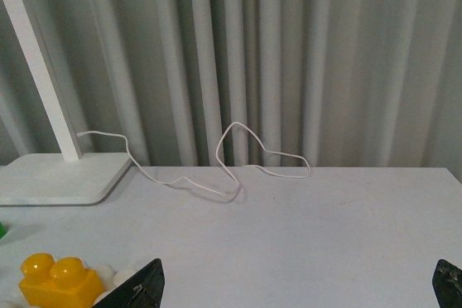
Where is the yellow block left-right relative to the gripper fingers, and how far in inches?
7.2 left
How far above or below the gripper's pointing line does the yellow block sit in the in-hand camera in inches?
5.5 down
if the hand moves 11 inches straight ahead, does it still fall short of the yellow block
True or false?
false
